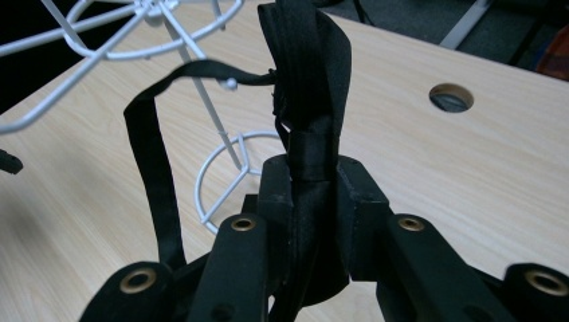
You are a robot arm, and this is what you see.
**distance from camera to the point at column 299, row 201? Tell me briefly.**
About 8.8 centimetres from the camera.

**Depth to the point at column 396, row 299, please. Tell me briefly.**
Maybe 6.5 centimetres.

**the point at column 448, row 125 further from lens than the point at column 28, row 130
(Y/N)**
N

